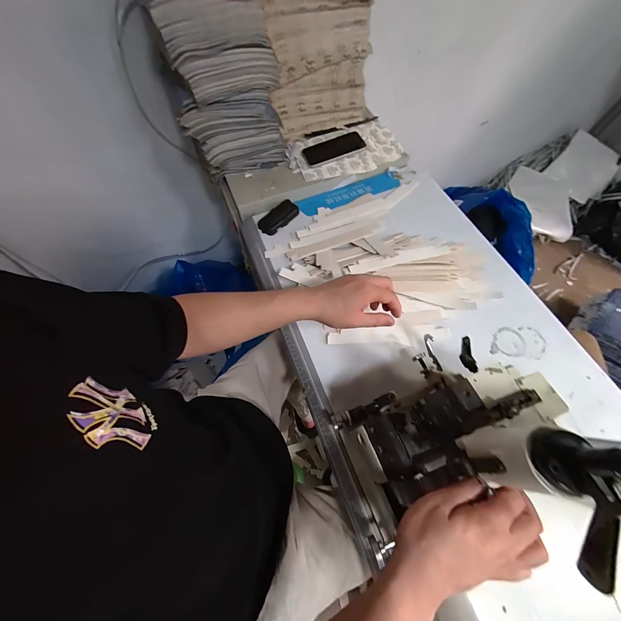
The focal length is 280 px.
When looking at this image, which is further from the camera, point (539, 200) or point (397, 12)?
point (539, 200)

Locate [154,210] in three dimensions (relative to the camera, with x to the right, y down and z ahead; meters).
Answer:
(-0.602, -0.388, 1.081)

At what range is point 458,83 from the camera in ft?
3.486

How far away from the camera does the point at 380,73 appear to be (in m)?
0.863

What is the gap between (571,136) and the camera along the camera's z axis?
1.362m

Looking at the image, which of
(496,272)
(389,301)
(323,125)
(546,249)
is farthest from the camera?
(546,249)

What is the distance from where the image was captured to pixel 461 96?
3.665ft

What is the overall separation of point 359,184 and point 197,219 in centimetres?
72.0

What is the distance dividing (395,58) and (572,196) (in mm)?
1244

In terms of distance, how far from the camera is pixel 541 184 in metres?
1.427

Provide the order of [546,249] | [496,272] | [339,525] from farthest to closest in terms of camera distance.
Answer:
[546,249] → [496,272] → [339,525]

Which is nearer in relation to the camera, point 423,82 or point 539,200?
point 423,82

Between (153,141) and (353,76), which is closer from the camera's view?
(353,76)

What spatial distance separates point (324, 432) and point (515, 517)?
288 millimetres

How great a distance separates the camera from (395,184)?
754 millimetres

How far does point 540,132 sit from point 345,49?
4.282ft

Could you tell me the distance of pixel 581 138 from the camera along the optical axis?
134.5 cm

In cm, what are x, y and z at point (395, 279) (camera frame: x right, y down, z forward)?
(17.2, -6.3, 56.6)

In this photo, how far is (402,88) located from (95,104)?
962 mm

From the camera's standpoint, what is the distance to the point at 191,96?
1.876 ft

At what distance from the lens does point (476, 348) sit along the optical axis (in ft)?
1.754

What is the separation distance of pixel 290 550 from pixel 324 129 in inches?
37.74

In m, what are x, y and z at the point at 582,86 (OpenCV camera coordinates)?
(1.176, -0.969, 1.210)
